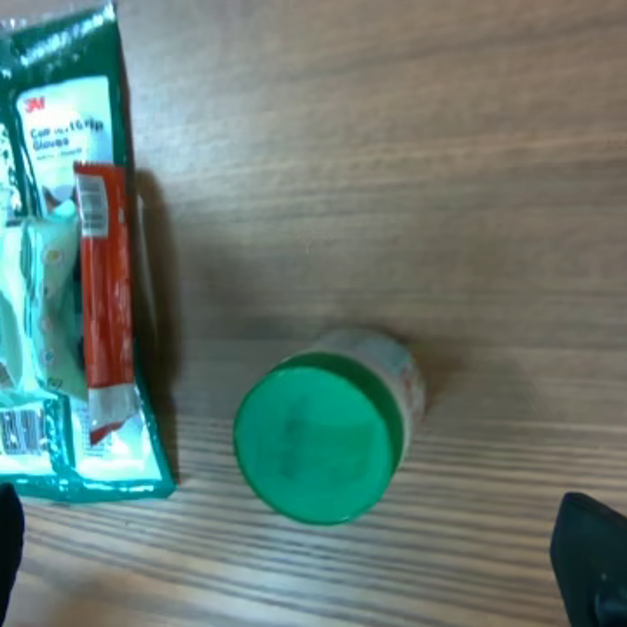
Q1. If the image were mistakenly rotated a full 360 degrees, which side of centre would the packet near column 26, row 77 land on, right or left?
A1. left

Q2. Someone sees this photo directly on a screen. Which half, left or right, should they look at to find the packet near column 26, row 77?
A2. left

